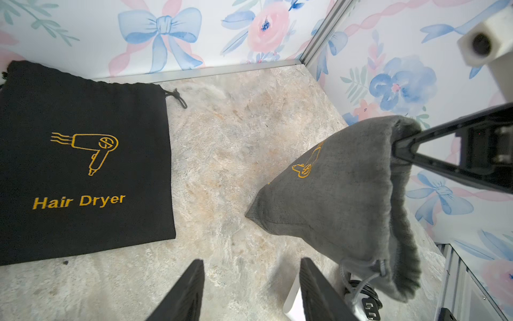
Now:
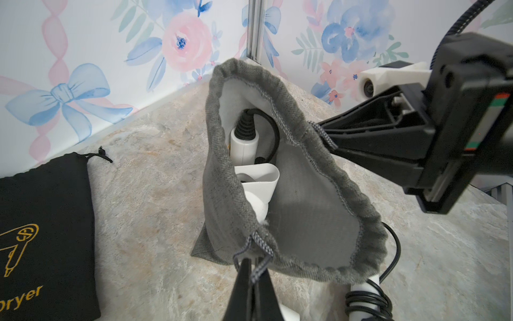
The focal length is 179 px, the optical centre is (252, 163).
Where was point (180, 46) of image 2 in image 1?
[263, 28]
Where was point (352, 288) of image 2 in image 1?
[352, 277]
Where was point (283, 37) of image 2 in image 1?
[339, 61]
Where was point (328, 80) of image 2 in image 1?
[359, 116]
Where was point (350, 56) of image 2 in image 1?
[387, 106]
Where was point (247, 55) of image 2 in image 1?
[300, 59]
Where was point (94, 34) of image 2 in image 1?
out of view
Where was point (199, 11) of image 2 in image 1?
[292, 7]
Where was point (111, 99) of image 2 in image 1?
[193, 48]
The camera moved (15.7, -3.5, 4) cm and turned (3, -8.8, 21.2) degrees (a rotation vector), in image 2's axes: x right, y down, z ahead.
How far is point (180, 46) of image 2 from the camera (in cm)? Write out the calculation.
In image 1: (263, 28)
Lens distortion: small, but non-square pixels can throw off triangulation
Depth by eye: about 43.0 cm
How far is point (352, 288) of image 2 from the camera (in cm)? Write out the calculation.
In image 1: (352, 277)
Lens distortion: small, but non-square pixels can throw off triangulation
Depth by eye: about 24.2 cm
